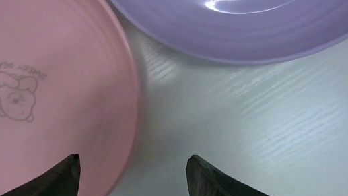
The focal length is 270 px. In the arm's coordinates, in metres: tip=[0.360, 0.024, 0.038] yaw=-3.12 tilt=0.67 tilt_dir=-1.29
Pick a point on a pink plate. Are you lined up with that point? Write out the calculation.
Pink plate: pixel (5, 85)
Spot straight below the gripper: (146, 138)
Error right in the picture ≈ -0.108 m
Error up in the picture ≈ 0.037 m
Picture right, in the arm's axes = (cos(yaw), sin(yaw)) = (cos(-3.12), sin(-3.12)) = (-1.000, -0.022)
Picture up, in the arm's axes = (-sin(yaw), cos(yaw)) = (0.022, -1.000)
Move = error right × picture right + error up × picture up = -0.108 × (-1.000, -0.022) + 0.037 × (0.022, -1.000) = (0.109, -0.035) m
Target = tip + move = (0.360, 0.024) + (0.109, -0.035) = (0.469, -0.011) m
Length of the move = √(0.109² + (-0.035)²) = 0.114 m
Lined up (within 0.02 m)? 0.114 ≥ 0.02, so no
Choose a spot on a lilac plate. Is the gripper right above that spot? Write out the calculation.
Lilac plate: pixel (234, 3)
Spot straight below the gripper: (146, 138)
Error right in the picture ≈ 0.056 m
Error up in the picture ≈ 0.090 m
Picture right, in the arm's axes = (cos(yaw), sin(yaw)) = (cos(-3.12), sin(-3.12)) = (-1.000, -0.022)
Picture up, in the arm's axes = (-sin(yaw), cos(yaw)) = (0.022, -1.000)
Move = error right × picture right + error up × picture up = 0.056 × (-1.000, -0.022) + 0.090 × (0.022, -1.000) = (-0.054, -0.091) m
Target = tip + move = (0.360, 0.024) + (-0.054, -0.091) = (0.306, -0.067) m
Length of the move = √((-0.054)² + (-0.091)²) = 0.106 m
Lined up (within 0.02 m)? 0.106 ≥ 0.02, so no
